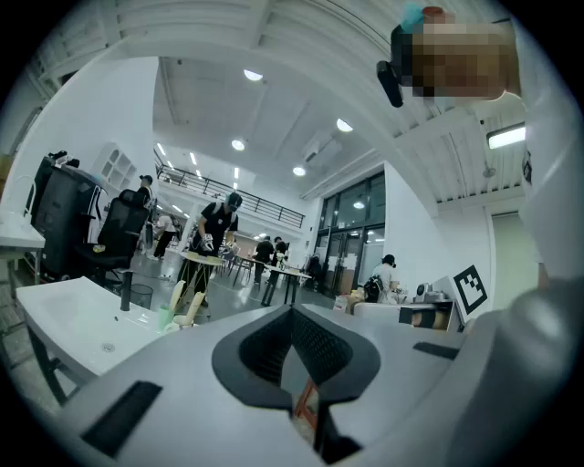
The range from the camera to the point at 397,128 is 1.20 meters.
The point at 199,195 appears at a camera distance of 5.46 meters.
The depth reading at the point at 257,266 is 4.06 meters.
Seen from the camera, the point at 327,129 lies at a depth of 4.22 meters.
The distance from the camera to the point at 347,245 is 4.80 meters.
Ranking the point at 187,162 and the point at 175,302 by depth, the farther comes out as the point at 187,162.
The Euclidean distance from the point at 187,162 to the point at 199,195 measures 2.91 meters.
